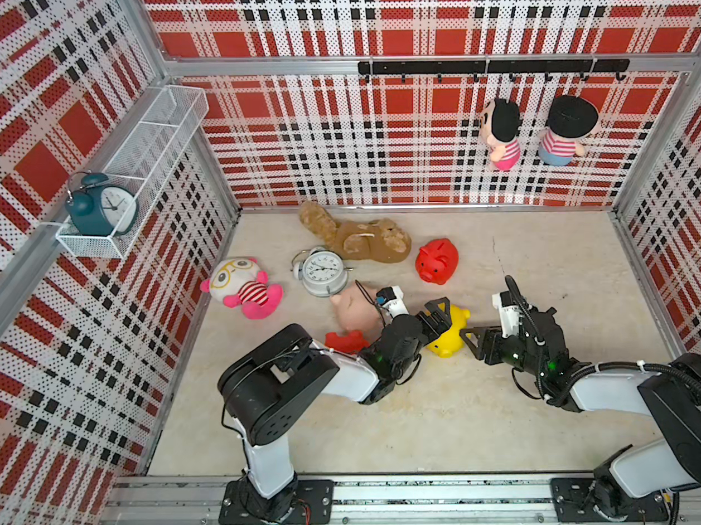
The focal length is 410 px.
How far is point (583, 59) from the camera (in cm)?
89.6
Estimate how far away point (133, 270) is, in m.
0.837
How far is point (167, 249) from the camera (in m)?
0.958
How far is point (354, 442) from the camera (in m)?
0.824
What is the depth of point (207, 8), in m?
0.836
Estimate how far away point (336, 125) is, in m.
1.068
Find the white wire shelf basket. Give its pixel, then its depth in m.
(150, 155), 0.821 m
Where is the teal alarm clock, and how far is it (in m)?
(97, 207), 0.622 m
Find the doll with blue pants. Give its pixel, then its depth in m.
(570, 118), 0.941 m
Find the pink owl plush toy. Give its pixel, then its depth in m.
(238, 279), 0.991 m
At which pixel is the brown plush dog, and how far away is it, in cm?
(378, 240), 104.0 cm
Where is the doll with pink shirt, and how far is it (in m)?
(499, 118), 0.988 m
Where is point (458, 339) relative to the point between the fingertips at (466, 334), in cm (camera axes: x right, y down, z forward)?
-1.9, 0.7, -1.7
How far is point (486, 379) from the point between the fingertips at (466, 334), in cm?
11.4
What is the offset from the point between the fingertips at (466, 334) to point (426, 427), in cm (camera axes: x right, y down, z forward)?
-9.0, 17.8, -5.9
